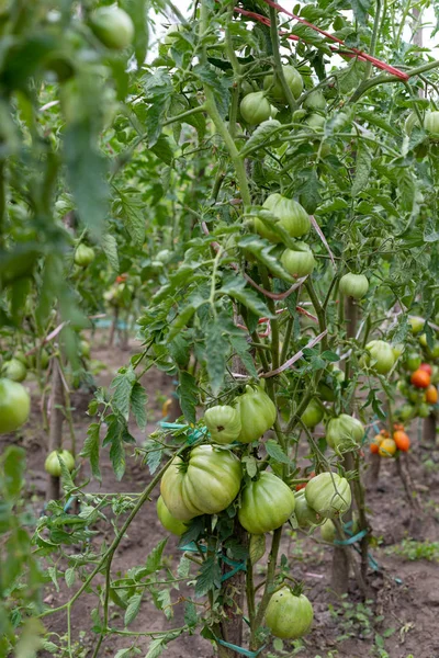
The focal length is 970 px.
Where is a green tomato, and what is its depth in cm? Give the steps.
Location: (201, 483)
Endpoints: (165, 503), (238, 460)
Span in the image = sqrt((238 - 165)^2 + (503 - 460)^2) = 85 px
True span: about 10.0 cm
Distance = focal length * true span / span in the image = 970 * 10.0 / 85 = 114.1 cm
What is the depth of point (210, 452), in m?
1.153
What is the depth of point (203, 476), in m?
1.116
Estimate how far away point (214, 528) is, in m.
1.205
